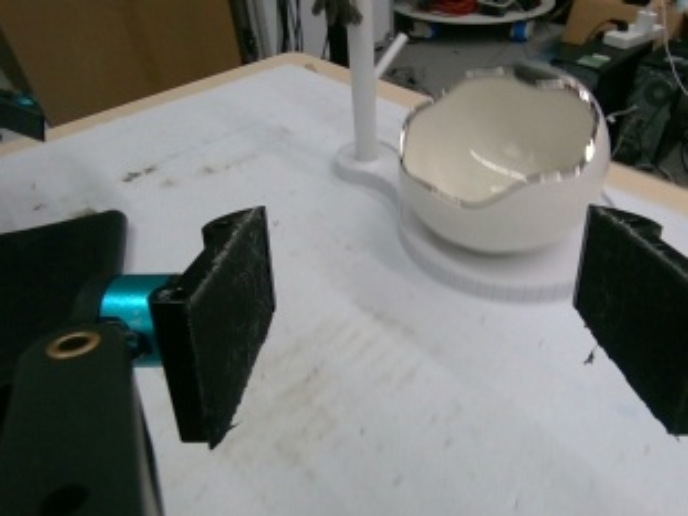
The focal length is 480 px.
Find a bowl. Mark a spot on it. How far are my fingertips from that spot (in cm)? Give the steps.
Where the fingertips would meet: pixel (424, 302), depth: about 11.2 cm
Bowl: pixel (503, 142), depth: about 35.6 cm
Ahead = object depth - fingertip depth = 35.6 - 11.2 = 24.4 cm
Right of the fingertips: about 7.8 cm
Down from the fingertips: about -10.0 cm
Straight-line distance = sqrt(ahead^2 + right^2 + down^2) = sqrt(24.4^2 + 7.8^2 + (-10.0)^2) = 27.5 cm
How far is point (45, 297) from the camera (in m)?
0.31
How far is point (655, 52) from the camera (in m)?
1.54
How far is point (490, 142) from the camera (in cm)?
35.9
